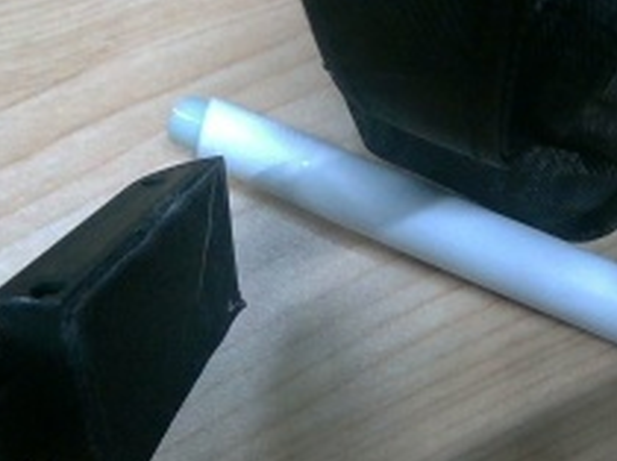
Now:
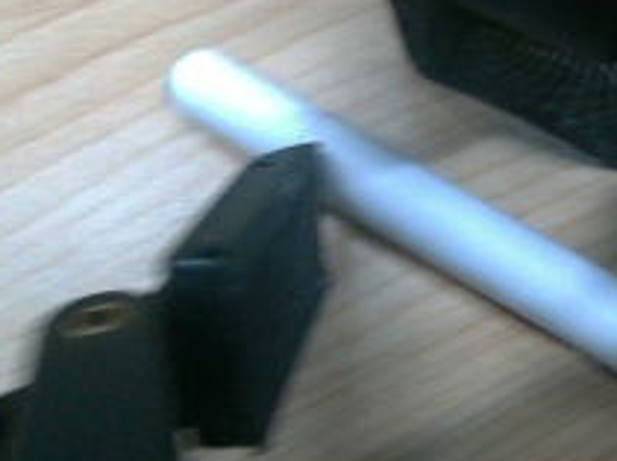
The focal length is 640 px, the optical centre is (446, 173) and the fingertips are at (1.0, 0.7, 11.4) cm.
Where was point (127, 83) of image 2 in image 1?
[97, 159]
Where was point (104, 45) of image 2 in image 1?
[76, 122]
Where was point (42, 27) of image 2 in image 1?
[16, 106]
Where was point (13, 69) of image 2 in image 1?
out of view
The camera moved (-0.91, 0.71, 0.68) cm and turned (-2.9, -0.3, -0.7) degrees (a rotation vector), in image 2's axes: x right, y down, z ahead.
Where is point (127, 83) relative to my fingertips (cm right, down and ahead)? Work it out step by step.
Same point in image 1: (97, 159)
Lens distortion: small
Corrected for the turn = (97, 159) rotated by (2.9, 0.3, 0.7) degrees = (101, 122)
Disparity in y = 122 − 83 = 39 px
Pixels from centre = 122 − 173 = -51 px
Depth = (focal length × move down − pixels from centre × move ahead) ÷ disparity = (640 × 0.71 − (-51) × 0.68) ÷ 39 = (454.4 − (-34.68)) ÷ 39 = 489.08 ÷ 39 = 12.5 cm
Right of the camera = (x − centre x) × depth ÷ focal length = (127 − 446) × 12.5 ÷ 640 = -6.2 cm
Down from the camera = (y − centre y) × depth ÷ focal length = (83 − 173) × 12.5 ÷ 640 = -1.8 cm
Offset = (right, down, depth) − fingertips = (-6.2, -1.8, 12.5) − (1.0, 0.7, 11.4) = (-7.2, -2.5, 1.1) cm
Is that point where the fingertips would close? no
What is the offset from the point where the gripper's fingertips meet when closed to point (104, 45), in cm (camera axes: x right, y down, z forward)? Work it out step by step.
Same point in image 1: (76, 122)
Lens distortion: small
Corrected for the turn = (76, 122) rotated by (2.9, 0.3, 0.7) degrees = (79, 85)
Disparity in y = 85 − 45 = 40 px
Pixels from centre = 85 − 173 = -88 px
Depth = (focal length × move down − pixels from centre × move ahead) ÷ disparity = (640 × 0.71 − (-88) × 0.68) ÷ 40 = (454.4 − (-59.84)) ÷ 40 = 514.24 ÷ 40 = 12.9 cm
Right of the camera = (x − centre x) × depth ÷ focal length = (104 − 446) × 12.9 ÷ 640 = -6.9 cm
Down from the camera = (y − centre y) × depth ÷ focal length = (45 − 173) × 12.9 ÷ 640 = -2.6 cm
Offset = (right, down, depth) − fingertips = (-6.9, -2.6, 12.9) − (1.0, 0.7, 11.4) = (-7.9, -3.3, 1.5) cm
Is that point where the fingertips would close? no
